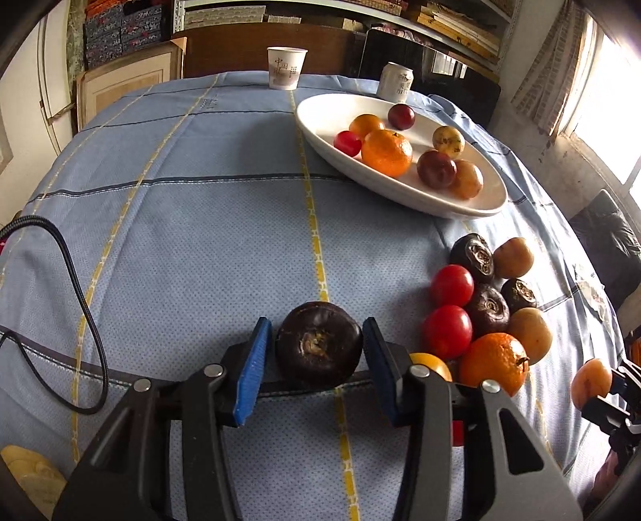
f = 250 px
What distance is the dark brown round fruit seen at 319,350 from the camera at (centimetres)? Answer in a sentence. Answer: The dark brown round fruit seen at 319,350 sits 10.5 centimetres from the camera.
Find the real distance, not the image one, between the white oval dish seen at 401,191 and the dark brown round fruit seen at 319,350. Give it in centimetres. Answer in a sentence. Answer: The vector from the white oval dish seen at 401,191 to the dark brown round fruit seen at 319,350 has a length of 12.1 centimetres.
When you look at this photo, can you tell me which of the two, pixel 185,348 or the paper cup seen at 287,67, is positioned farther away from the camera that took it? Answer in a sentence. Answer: Of pixel 185,348 and the paper cup seen at 287,67, the more remote from the camera is the paper cup seen at 287,67.
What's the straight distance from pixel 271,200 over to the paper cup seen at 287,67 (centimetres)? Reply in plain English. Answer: Straight-line distance, pixel 271,200 to the paper cup seen at 287,67: 33.0 centimetres.
